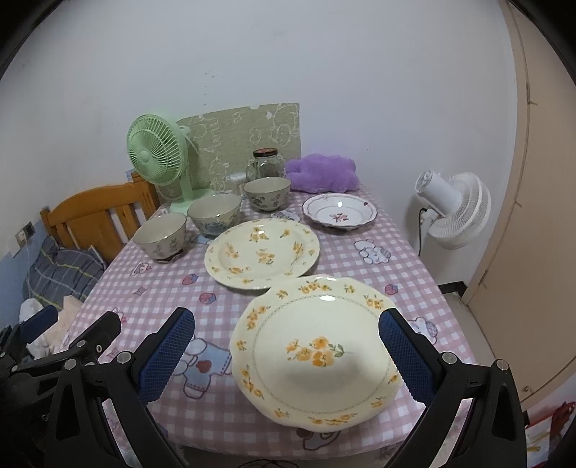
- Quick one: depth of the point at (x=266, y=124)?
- 62.7 cm
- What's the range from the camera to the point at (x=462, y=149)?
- 63.5 cm
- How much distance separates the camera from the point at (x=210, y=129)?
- 62.6 cm
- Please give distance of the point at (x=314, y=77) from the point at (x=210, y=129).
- 37.5 cm
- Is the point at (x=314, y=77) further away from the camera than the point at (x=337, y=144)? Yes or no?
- no
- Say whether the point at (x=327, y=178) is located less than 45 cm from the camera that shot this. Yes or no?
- no
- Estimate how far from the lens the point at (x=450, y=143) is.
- 62.7 cm
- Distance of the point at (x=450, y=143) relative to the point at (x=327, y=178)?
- 56.8 cm
